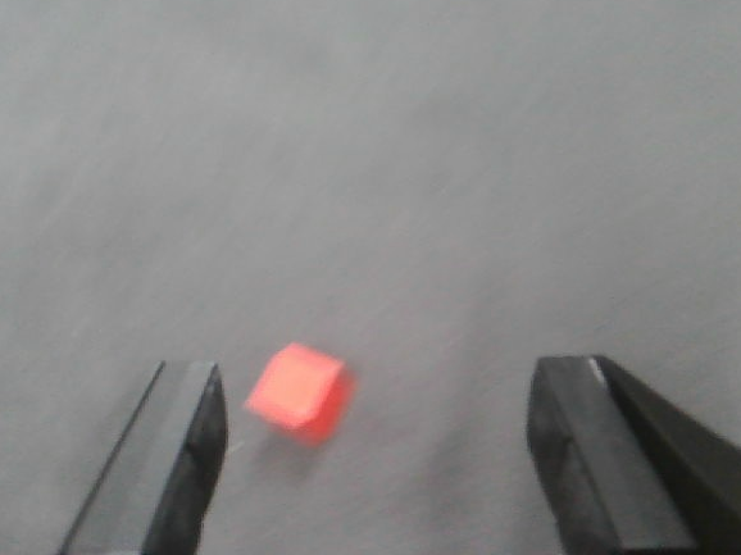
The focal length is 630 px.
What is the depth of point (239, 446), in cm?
36.5
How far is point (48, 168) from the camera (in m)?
0.546
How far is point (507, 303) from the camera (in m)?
0.385
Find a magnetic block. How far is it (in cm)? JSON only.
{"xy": [300, 395], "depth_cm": 33.7}
